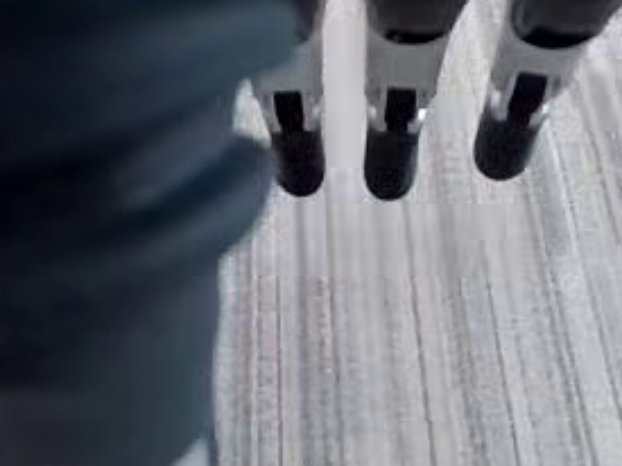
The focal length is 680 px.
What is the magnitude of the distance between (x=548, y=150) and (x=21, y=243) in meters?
0.58

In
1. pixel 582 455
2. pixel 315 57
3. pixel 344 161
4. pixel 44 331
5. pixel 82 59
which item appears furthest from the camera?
pixel 344 161

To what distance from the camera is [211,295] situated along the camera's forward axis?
105 mm

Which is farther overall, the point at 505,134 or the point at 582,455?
the point at 582,455

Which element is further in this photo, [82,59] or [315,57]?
[315,57]

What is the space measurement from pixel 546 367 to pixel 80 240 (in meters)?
0.48

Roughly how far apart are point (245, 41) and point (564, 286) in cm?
52.5

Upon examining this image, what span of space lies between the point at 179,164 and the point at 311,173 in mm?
109

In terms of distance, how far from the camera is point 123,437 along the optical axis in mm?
105

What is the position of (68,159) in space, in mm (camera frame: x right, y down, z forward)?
(-22, -7, 66)

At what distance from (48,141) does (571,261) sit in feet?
1.78

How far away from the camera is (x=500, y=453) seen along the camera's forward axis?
1.594 feet

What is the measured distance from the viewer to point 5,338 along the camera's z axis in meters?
0.09

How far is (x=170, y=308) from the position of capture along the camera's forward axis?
99mm

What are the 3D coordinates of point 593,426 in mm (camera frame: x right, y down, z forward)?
(209, 143, 482)

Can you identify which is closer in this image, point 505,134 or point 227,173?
point 227,173

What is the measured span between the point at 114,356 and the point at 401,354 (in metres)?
0.46

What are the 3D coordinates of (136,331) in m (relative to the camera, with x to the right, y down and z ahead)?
(-0.024, 0.014, 0.097)

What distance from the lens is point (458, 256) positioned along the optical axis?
0.57m

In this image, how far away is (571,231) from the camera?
56.1 centimetres

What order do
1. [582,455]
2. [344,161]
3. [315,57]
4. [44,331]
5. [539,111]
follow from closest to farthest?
[44,331], [315,57], [539,111], [582,455], [344,161]

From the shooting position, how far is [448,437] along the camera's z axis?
498mm

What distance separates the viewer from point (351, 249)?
1.945 ft
